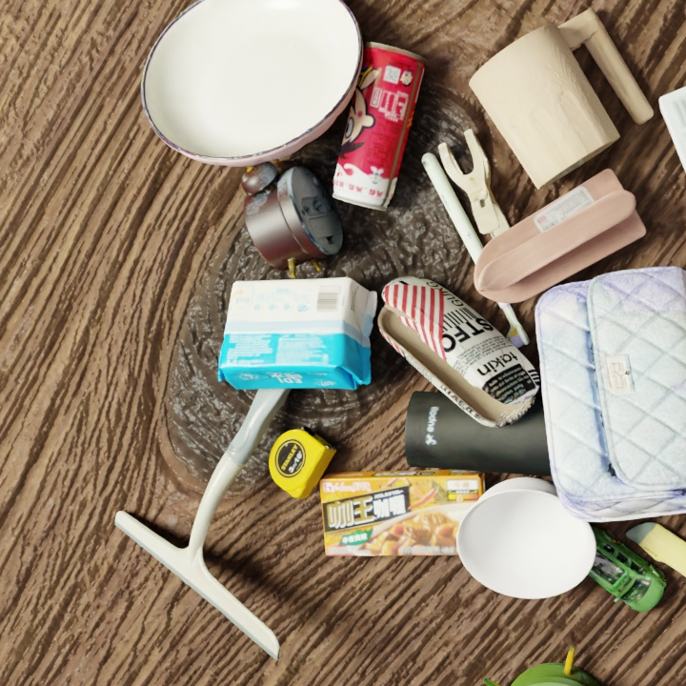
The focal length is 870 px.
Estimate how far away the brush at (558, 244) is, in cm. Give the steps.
Edge pixels: (475, 285), (634, 196)
True size across the view ≈ 15.0 cm
Size in pixels = √((634 − 475)² + (285 − 196)²) = 182 px
Depth = focal length × true size / size in pixels = 870 × 15.0 / 182 = 71.7 cm
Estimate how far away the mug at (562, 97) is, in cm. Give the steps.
Edge pixels: (500, 135), (623, 58)
True size across the view ≈ 11.8 cm
Size in pixels = √((623 − 500)² + (135 − 58)²) = 145 px
Depth = focal length × true size / size in pixels = 870 × 11.8 / 145 = 70.8 cm
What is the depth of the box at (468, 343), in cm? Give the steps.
Edge pixels: (385, 285), (526, 411)
True size across the view ≈ 16.4 cm
Size in pixels = √((526 − 385)² + (411 − 285)²) = 189 px
Depth = focal length × true size / size in pixels = 870 × 16.4 / 189 = 75.5 cm
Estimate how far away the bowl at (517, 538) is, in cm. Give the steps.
Edge pixels: (456, 539), (596, 539)
True size across the view ≈ 12.2 cm
Size in pixels = 596 − 456 = 140 px
Depth = focal length × true size / size in pixels = 870 × 12.2 / 140 = 75.8 cm
